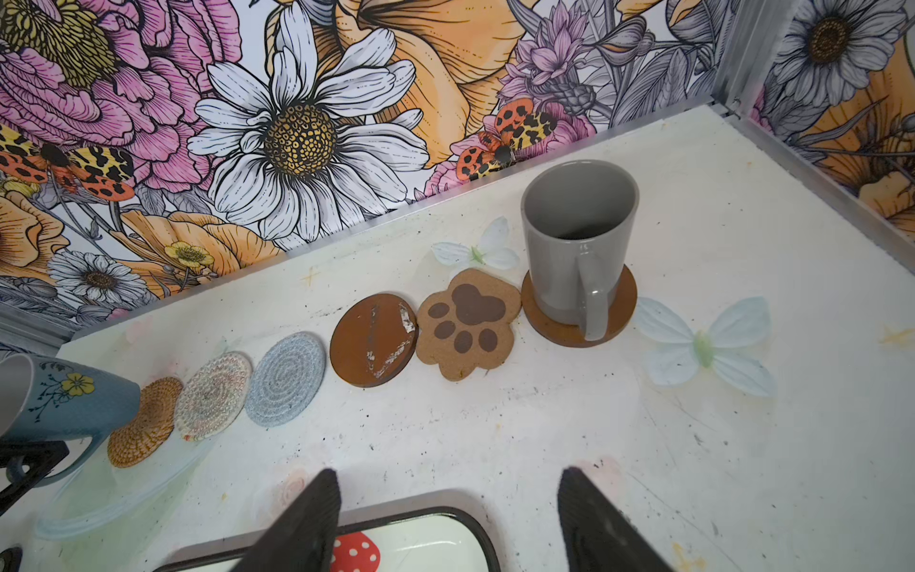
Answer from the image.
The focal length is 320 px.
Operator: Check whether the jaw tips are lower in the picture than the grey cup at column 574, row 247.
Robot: Yes.
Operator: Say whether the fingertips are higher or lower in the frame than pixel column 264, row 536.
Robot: Higher.
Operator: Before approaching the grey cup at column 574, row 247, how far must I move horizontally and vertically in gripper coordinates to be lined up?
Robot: 9.0 centimetres right, 2.0 centimetres up.
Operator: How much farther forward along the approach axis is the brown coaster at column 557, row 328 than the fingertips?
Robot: 20.8 centimetres.
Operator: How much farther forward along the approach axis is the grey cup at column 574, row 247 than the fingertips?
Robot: 15.0 centimetres.
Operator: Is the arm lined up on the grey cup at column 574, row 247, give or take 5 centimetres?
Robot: No.
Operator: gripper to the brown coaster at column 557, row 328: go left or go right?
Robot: Right.
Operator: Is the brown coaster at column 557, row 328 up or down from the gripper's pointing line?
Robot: Down.
